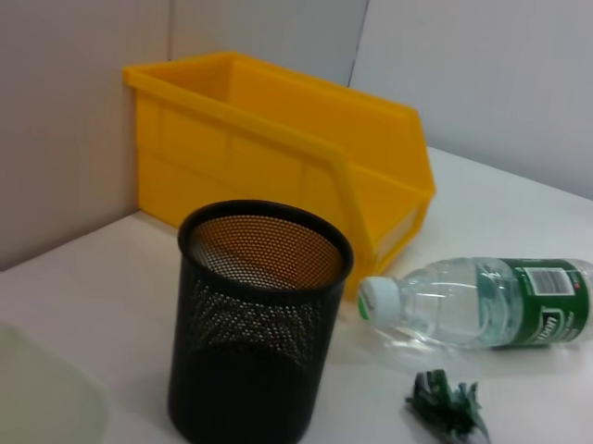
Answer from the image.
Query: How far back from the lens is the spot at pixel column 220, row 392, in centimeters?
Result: 25.9 cm
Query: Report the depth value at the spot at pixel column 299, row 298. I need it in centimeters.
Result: 23.8 cm
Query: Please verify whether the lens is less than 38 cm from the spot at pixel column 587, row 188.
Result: No
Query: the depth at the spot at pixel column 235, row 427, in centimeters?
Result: 26.7 cm
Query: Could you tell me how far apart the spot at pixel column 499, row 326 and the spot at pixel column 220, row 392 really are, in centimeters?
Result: 19.6 cm
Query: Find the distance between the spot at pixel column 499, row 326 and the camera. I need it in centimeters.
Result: 36.3 cm
